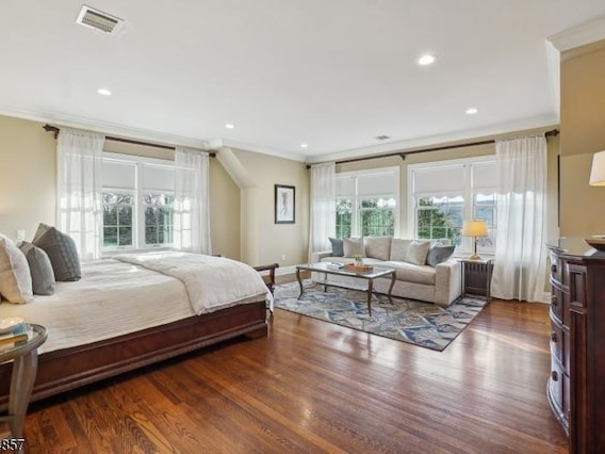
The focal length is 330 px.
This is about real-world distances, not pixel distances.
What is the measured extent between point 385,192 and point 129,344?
512 centimetres

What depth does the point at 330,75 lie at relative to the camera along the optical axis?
323 centimetres

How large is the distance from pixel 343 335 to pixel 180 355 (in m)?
1.60

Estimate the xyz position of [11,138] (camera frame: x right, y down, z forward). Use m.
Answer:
(-3.68, -1.12, 4.23)

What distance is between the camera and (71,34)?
8.31ft

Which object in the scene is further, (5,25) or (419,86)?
(419,86)

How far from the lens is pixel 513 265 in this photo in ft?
15.7

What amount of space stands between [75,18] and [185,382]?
8.97ft

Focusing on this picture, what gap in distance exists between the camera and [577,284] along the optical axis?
1.50 meters

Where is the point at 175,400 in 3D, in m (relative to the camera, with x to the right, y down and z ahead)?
(-0.87, 1.18, 2.26)

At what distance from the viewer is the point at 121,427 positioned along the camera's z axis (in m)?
1.96

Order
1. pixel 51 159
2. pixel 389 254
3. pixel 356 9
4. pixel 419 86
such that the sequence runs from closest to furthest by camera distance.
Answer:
pixel 356 9, pixel 419 86, pixel 51 159, pixel 389 254

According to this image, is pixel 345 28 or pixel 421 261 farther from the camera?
pixel 421 261

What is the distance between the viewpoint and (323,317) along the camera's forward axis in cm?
405

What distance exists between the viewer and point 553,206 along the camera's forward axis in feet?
14.8

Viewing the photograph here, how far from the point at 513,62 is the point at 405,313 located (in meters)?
2.91

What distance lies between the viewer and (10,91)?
3.64m

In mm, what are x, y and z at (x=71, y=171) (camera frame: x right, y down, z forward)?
(-3186, -772, 4609)

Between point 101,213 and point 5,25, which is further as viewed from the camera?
point 101,213

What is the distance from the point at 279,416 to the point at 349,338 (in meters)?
1.45

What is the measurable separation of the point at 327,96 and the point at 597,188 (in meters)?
2.67

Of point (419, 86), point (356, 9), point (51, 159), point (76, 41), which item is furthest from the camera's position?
point (51, 159)

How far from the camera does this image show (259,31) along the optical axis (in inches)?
97.9
